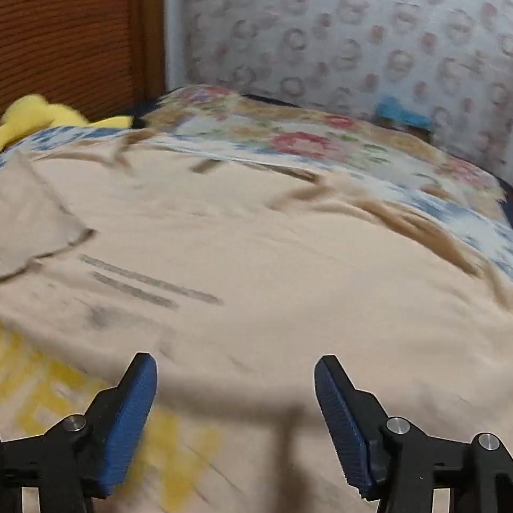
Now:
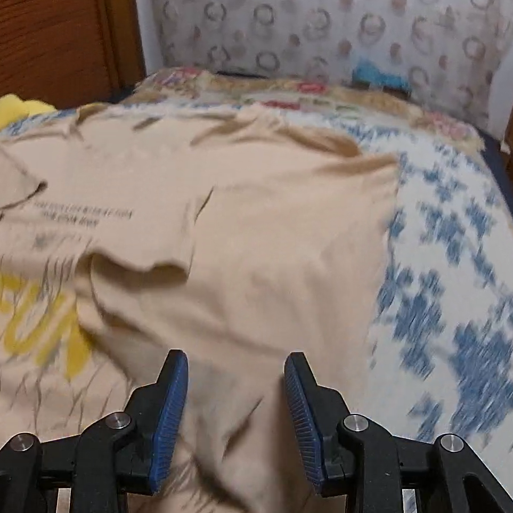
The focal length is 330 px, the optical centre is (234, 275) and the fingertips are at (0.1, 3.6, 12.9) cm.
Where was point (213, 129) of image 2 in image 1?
[294, 192]
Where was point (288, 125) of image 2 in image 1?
[370, 198]
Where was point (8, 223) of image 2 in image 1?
[48, 278]
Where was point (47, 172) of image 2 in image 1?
[93, 214]
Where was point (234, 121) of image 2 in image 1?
[320, 188]
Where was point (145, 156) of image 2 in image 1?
[216, 215]
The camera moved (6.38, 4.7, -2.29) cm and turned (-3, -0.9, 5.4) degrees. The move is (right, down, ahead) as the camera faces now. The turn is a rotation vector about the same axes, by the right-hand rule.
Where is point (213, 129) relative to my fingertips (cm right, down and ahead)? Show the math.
Match in image 1: (294, 192)
Lens distortion: large, but it has little effect on this depth
Without the rotation = (294, 192) rotated by (3, 0.9, -5.4) degrees = (291, 167)
Disparity in x = 291 - 213 = 78 px
Pixels from centre = 291 - 234 = 57 px
Depth = (focal length * move right - pixels from centre * move ahead) / disparity = (330 * 6.38 - 57 * (-2.29)) / 78 = (2105.4 - (-130.53)) / 78 = 2235.93 / 78 = 28.7 cm
Right of the camera ≈ -1.9 cm
Down from the camera ≈ -13.6 cm
From the fingertips = (right, down, depth) - fingertips = (-1.9, -13.6, 28.7) - (0.1, 3.6, 12.9) = (-2.0, -17.2, 15.8) cm
Is that point where the fingertips would close? no
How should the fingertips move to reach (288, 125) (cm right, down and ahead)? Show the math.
Match in image 1: (370, 198)
Lens distortion: too large to triangulate
Depth by eye ≈ 27.3 cm
Right of the camera ≈ 4.9 cm
Down from the camera ≈ -13.5 cm
From the fingertips = (right, down, depth) - fingertips = (4.9, -13.5, 27.3) - (0.1, 3.6, 12.9) = (4.8, -17.1, 14.4) cm
Is that point where the fingertips would close? no
